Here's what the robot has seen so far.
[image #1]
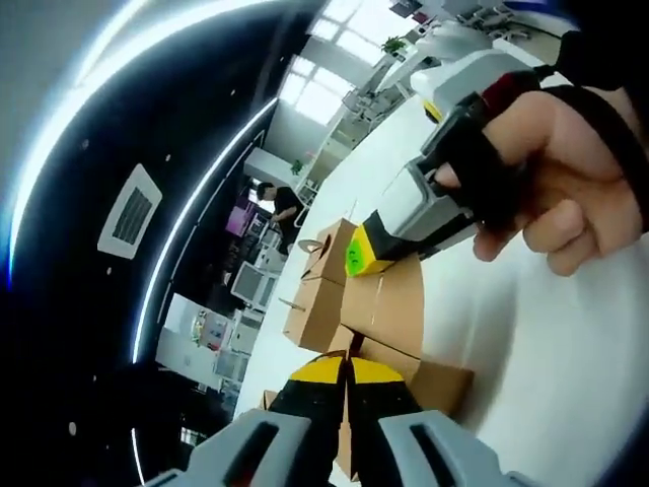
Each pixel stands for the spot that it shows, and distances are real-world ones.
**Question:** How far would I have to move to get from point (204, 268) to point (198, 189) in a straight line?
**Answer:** around 2.13m

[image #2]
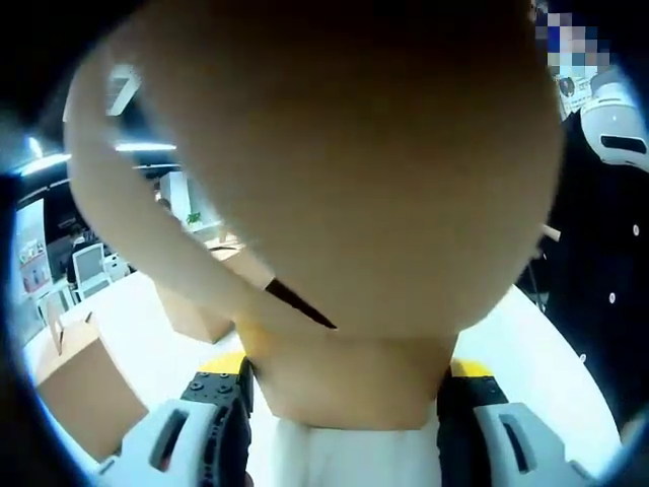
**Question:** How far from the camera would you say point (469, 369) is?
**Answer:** around 0.08m

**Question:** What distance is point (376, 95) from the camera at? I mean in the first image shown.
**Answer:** around 3.47m

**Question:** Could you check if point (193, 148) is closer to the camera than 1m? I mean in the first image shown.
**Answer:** nope

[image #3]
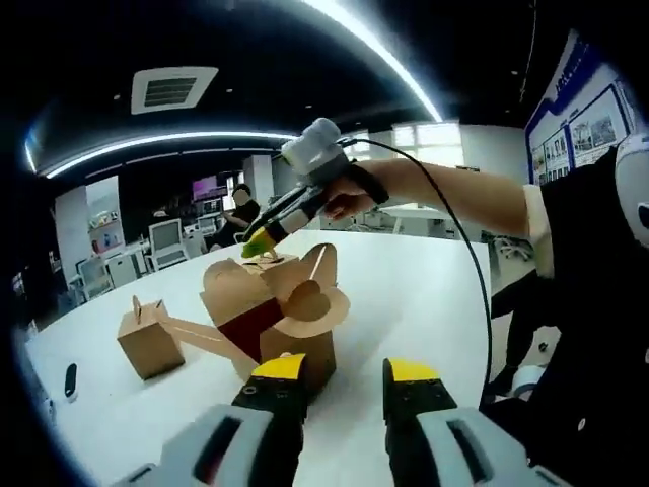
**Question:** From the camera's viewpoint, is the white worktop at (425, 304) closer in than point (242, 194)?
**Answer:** yep

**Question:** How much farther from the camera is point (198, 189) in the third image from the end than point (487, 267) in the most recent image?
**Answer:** 2.60m

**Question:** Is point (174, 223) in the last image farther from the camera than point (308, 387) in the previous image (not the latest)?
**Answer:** yep

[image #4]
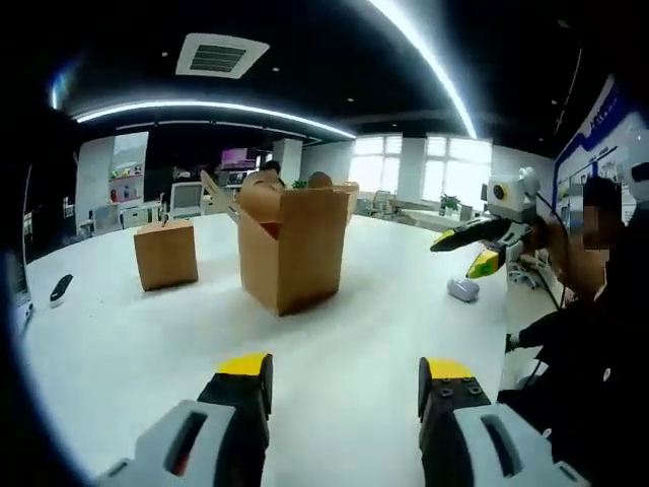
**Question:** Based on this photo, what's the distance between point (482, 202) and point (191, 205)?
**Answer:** around 4.94m

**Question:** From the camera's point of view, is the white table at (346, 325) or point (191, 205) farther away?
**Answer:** point (191, 205)

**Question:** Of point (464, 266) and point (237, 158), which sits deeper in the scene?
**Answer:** point (237, 158)

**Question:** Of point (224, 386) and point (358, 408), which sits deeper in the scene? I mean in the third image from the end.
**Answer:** point (358, 408)

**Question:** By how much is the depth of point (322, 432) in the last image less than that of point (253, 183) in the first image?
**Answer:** 5.54m

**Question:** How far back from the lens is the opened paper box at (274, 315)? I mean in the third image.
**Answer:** around 0.27m

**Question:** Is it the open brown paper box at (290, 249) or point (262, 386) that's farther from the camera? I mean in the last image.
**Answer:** the open brown paper box at (290, 249)

